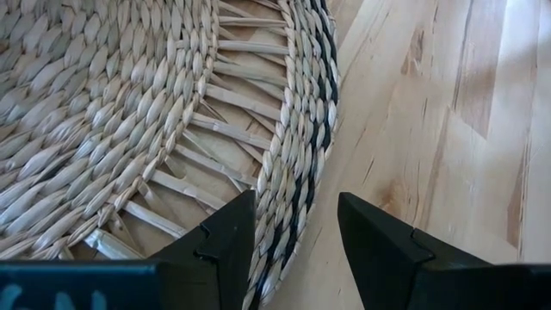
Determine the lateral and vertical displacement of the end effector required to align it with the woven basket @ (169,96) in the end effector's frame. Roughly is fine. The gripper should go 5 cm to the left and 4 cm up.
